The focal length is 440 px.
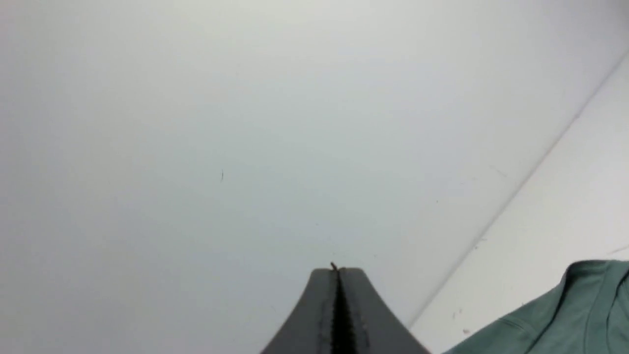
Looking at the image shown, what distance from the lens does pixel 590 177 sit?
0.586 m

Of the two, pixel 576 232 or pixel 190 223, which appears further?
pixel 190 223

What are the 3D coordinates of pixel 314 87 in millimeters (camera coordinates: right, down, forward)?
(-17, -167, 758)

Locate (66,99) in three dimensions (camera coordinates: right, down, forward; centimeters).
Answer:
(-41.9, -13.9, 72.7)

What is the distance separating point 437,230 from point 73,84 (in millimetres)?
657

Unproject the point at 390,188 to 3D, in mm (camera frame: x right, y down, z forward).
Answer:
(117, 5, 784)

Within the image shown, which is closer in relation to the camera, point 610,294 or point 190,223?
point 610,294

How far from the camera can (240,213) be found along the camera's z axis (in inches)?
30.86

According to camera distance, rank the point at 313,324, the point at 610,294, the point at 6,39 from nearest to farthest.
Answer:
1. the point at 313,324
2. the point at 610,294
3. the point at 6,39

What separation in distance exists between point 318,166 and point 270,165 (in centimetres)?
8.4

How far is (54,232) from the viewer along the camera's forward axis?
2.492 feet

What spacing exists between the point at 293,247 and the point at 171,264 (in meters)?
0.215

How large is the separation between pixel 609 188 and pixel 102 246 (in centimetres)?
76.5

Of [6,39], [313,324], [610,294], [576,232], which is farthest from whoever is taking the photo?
[6,39]

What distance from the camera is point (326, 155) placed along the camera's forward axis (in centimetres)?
77.5

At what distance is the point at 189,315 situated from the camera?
797 mm

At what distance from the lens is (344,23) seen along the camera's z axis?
2.444 ft

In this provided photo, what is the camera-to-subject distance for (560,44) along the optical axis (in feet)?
2.456

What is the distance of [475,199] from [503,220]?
0.061 metres

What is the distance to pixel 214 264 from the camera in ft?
2.592

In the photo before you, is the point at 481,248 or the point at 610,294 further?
the point at 481,248

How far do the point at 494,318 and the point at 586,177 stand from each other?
0.224 meters

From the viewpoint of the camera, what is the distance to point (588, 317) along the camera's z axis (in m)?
0.418
